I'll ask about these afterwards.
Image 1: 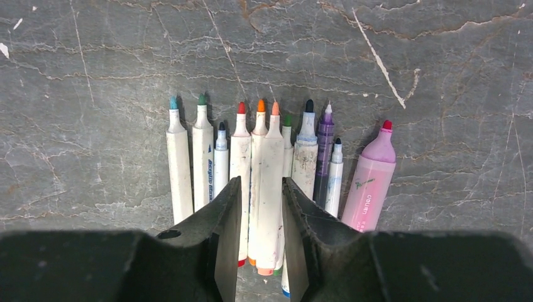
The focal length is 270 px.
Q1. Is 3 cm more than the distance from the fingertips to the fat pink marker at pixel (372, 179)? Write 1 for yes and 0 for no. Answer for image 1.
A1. 0

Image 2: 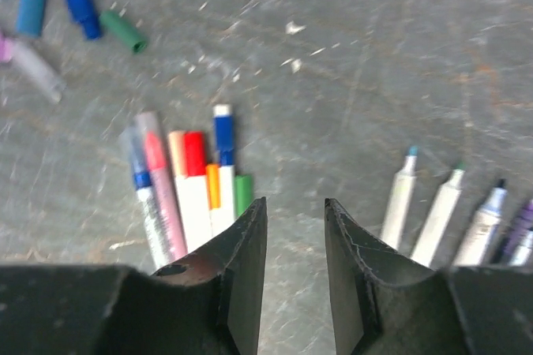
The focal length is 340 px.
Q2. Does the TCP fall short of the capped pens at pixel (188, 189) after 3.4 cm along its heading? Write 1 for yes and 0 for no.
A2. 1

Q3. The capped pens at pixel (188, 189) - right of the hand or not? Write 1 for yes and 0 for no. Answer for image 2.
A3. 0

